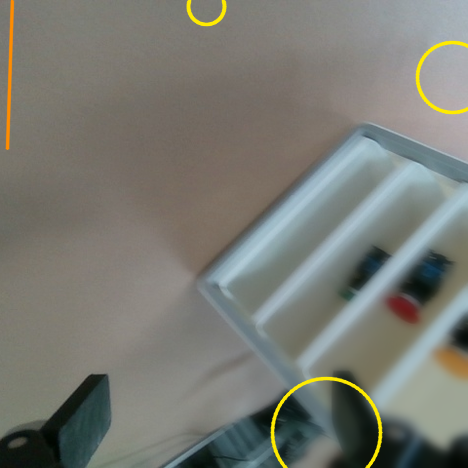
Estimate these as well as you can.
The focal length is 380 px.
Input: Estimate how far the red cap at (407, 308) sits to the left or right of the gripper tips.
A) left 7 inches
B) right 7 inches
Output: B)
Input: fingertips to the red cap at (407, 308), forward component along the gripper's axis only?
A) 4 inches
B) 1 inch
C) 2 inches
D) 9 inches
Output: D)
